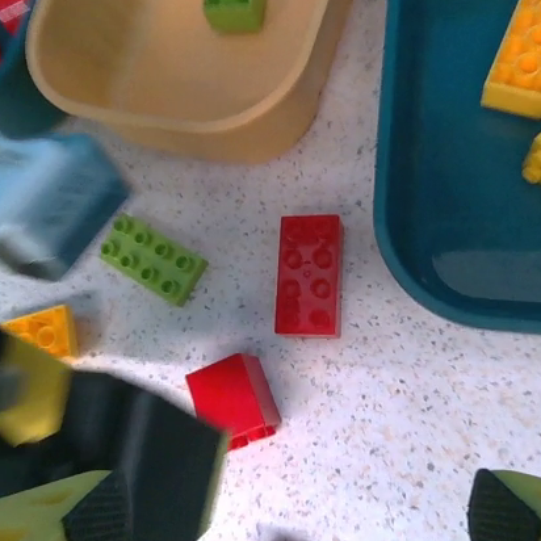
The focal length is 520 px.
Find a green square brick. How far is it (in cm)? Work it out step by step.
Pixel: (134, 248)
Edges: (138, 281), (165, 236)
Size in the image = √((165 − 138)² + (281 − 236)²) = 52 px
Real size ≈ 3.1 cm
Distance = focal length × real size / size in the image = 520 × 3.1 / 52 = 31.0 cm
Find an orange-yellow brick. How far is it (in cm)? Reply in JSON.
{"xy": [521, 83], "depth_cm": 25.1}
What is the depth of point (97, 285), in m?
0.32
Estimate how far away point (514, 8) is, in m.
0.28
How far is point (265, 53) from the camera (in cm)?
31.3
